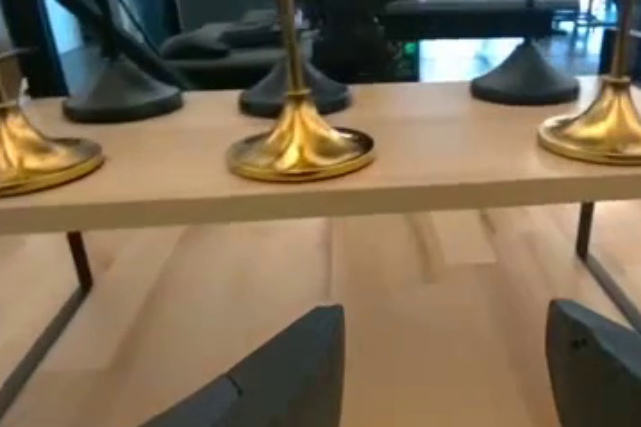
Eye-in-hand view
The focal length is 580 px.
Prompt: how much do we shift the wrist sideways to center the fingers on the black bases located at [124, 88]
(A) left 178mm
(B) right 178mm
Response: (A) left 178mm

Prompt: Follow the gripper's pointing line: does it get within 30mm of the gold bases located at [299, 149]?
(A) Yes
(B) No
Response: (B) No

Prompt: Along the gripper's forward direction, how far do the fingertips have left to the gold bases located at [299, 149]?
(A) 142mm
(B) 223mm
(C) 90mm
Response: (A) 142mm

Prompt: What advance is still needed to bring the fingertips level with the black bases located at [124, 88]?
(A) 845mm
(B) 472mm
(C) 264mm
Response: (C) 264mm

